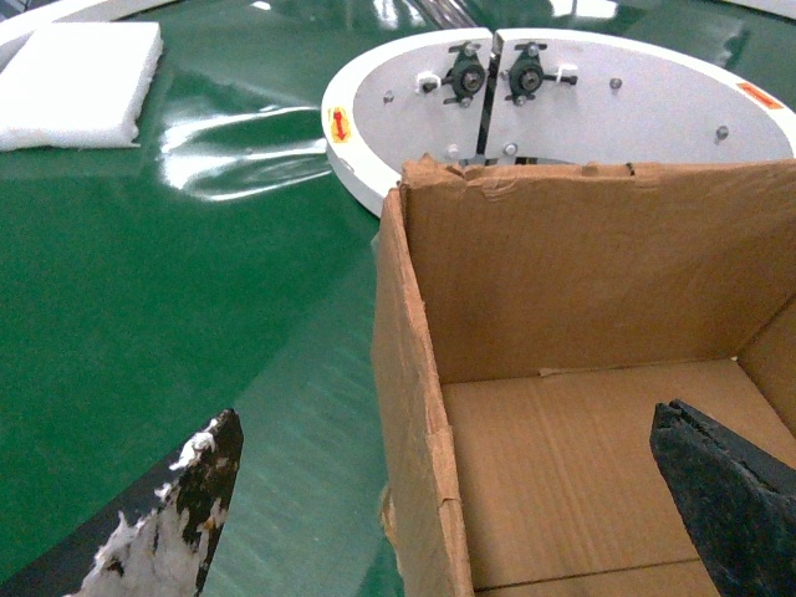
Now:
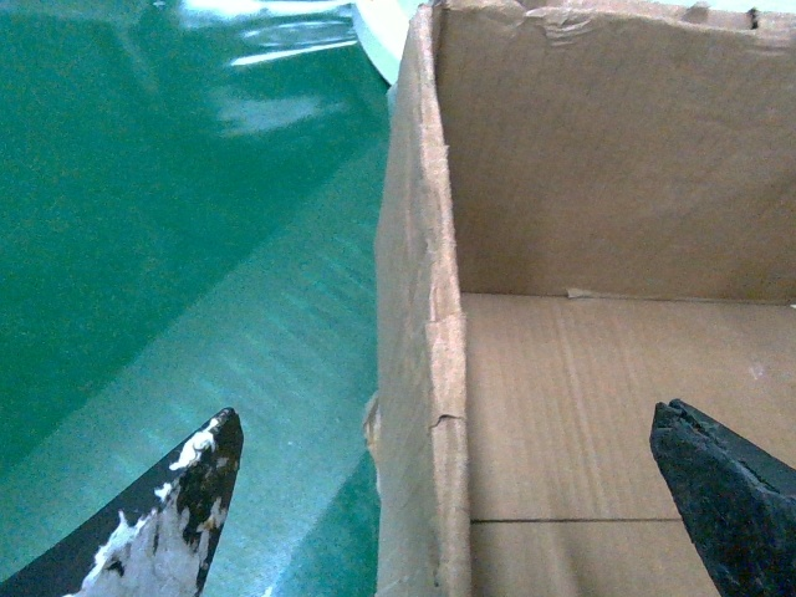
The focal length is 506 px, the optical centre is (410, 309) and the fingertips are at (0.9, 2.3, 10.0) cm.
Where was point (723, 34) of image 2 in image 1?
[611, 181]
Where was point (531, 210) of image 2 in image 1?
[496, 314]
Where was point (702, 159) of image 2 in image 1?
[622, 260]
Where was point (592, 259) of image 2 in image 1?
[554, 343]
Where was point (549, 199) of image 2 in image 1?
[509, 304]
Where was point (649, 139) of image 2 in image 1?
[577, 252]
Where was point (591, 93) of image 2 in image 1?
[526, 228]
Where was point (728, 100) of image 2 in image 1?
[628, 220]
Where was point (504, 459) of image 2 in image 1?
[504, 528]
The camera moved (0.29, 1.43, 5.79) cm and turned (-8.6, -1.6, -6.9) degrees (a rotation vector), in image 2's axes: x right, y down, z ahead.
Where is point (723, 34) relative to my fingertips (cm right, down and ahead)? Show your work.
Match in image 1: (611, 181)
Lens distortion: small
With the camera's turn undone = (611, 181) rotated by (8.6, 1.6, 6.9) degrees = (657, 123)
Parallax in y = 123 − 34 = 89 px
Pixels from centre = 123 − 309 = -186 px
Depth = (focal length × move down − pixels from centre × move ahead) ÷ parallax = (506 × 1.43 − (-186) × 5.79) ÷ 89 = (723.58 − (-1076.94)) ÷ 89 = 1800.52 ÷ 89 = 20.2 cm
Right of the camera ≈ 12.6 cm
Down from the camera ≈ -11.1 cm
From the fingertips = (right, down, depth) − fingertips = (12.6, -11.1, 20.2) − (0.9, 2.3, 10.0) = (11.7, -13.4, 10.2) cm
Between the fingers? no
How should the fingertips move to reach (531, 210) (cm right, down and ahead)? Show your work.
Match in image 1: (496, 314)
Lens distortion: small
With the camera's turn undone = (496, 314) rotated by (8.6, 1.6, 6.9) degrees = (515, 249)
Parallax in y = 249 − 210 = 39 px
Pixels from centre = 249 − 309 = -60 px
Depth = (focal length × move down − pixels from centre × move ahead) ÷ parallax = (506 × 1.43 − (-60) × 5.79) ÷ 39 = (723.58 − (-347.4)) ÷ 39 = 1070.98 ÷ 39 = 27.5 cm
Right of the camera = (x − centre x) × depth ÷ focal length = (531 − 410) × 27.5 ÷ 506 = 6.6 cm
Down from the camera = (y − centre y) × depth ÷ focal length = (210 − 309) × 27.5 ÷ 506 = -5.4 cm
From the fingertips = (right, down, depth) − fingertips = (6.6, -5.4, 27.5) − (0.9, 2.3, 10.0) = (5.7, -7.7, 17.5) cm
Between the fingers? no
